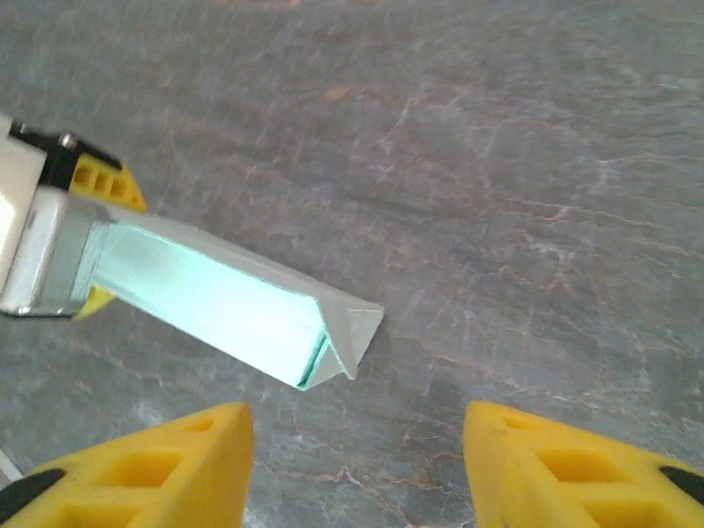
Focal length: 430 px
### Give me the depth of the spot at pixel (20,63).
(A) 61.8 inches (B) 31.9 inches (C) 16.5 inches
C

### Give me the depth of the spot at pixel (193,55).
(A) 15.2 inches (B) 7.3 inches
A

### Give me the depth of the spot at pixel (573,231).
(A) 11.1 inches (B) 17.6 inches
A

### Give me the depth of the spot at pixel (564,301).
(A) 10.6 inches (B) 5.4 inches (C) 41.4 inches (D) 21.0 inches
A

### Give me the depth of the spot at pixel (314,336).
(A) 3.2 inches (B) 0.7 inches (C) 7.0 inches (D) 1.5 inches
C

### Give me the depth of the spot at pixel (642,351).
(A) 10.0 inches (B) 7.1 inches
A

